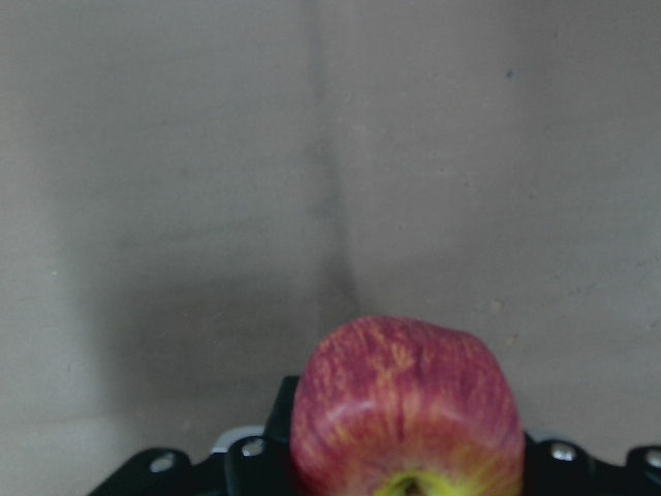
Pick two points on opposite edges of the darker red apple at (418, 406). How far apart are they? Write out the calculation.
True size ~ 5.1 cm
Edges: (293, 406), (514, 406)
Size in the image = 514 - 293 = 221 px
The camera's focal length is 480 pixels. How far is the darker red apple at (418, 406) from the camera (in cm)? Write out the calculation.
Distance = focal length * true size / size in the image = 480 * 5.1 / 221 = 11.1 cm
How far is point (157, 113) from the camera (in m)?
0.159
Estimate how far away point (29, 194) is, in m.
0.166
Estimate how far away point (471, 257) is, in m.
0.168
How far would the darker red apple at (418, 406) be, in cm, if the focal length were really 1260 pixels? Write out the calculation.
Distance = focal length * true size / size in the image = 1260 * 5.1 / 221 = 29.1 cm
